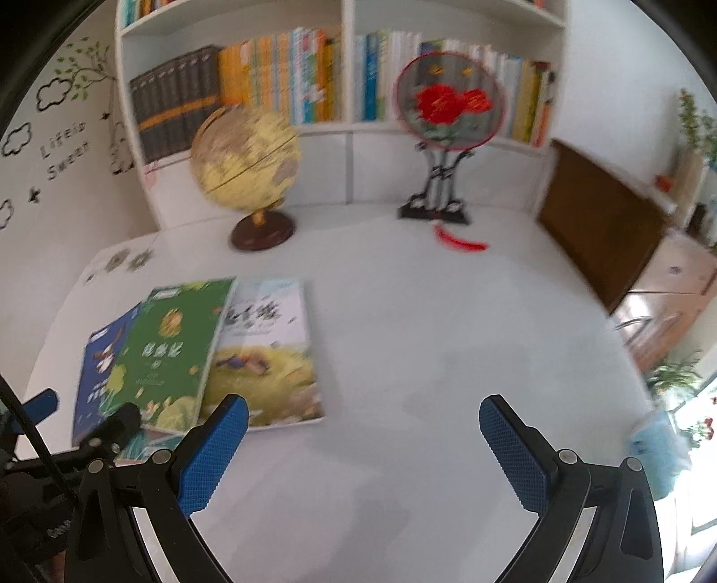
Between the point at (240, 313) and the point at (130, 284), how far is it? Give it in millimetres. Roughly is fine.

338

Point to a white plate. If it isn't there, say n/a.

n/a

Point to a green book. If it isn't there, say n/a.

(170, 354)

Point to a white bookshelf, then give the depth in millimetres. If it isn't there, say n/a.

(349, 135), 472 millimeters

